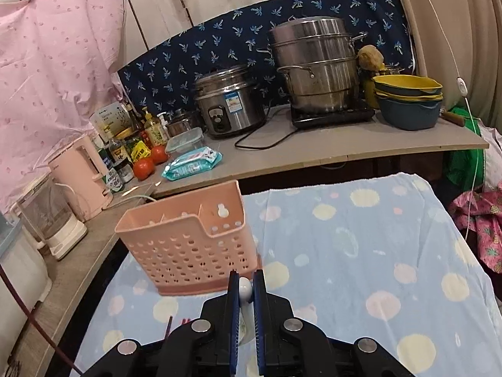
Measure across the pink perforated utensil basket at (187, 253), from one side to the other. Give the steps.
Physical size ≈ 16.1 cm
Edge pixels: (173, 195), (201, 294)
Size in pixels = √((201 - 173)² + (294 - 195)²) = 103 px
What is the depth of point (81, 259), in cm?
48.4
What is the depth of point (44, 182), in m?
0.49
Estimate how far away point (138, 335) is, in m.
0.33
